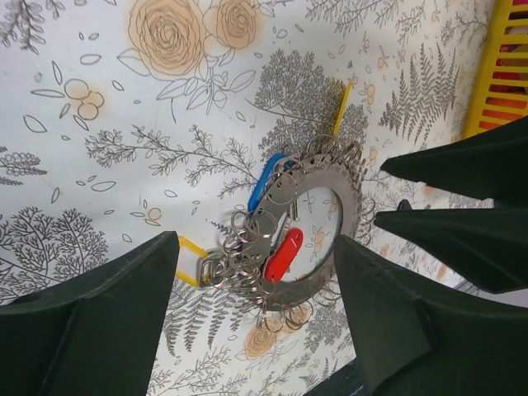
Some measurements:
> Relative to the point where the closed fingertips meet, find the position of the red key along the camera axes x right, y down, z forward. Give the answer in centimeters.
(1.8, 2.9, 10.0)
